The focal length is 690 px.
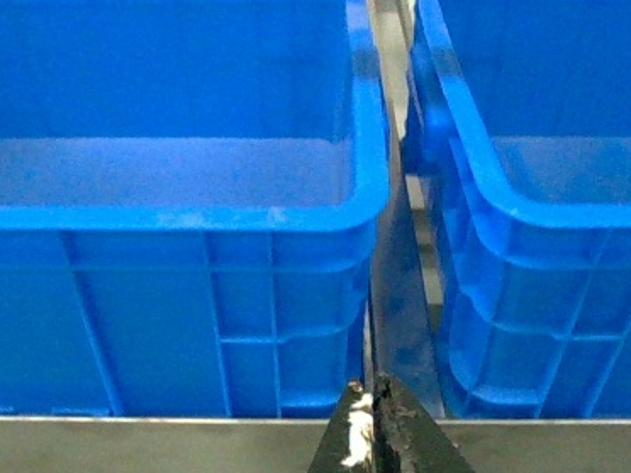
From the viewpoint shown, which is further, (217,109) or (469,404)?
(217,109)

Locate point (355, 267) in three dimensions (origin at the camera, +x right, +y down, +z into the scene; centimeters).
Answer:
(1.8, 1.4, 31.5)

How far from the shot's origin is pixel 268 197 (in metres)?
0.560

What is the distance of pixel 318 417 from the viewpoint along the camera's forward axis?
38.6 cm

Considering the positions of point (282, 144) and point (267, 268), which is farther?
point (282, 144)

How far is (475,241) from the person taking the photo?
0.343 m

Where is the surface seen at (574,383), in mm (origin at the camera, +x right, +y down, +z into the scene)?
(139, 80, 368)

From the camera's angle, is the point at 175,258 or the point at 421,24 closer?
the point at 175,258

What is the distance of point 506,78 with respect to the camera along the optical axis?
0.584 metres

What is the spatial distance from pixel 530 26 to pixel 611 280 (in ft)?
1.003

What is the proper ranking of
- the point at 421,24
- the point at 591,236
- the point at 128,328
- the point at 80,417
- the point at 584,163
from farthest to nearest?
the point at 584,163, the point at 421,24, the point at 80,417, the point at 128,328, the point at 591,236

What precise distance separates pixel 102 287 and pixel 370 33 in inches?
9.39

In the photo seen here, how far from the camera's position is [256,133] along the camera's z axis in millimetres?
614

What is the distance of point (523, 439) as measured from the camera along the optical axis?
386mm

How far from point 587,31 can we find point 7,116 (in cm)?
49.7

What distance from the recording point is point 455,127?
37.3cm

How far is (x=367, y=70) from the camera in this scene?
39.9 cm

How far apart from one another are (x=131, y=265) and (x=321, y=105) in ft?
1.070

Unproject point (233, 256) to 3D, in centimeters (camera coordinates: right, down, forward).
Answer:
(-3.6, 0.9, 30.5)

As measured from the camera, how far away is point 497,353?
0.359 metres

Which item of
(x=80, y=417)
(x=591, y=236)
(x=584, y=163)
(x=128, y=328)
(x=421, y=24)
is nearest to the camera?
(x=591, y=236)

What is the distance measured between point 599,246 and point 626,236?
1.2 centimetres
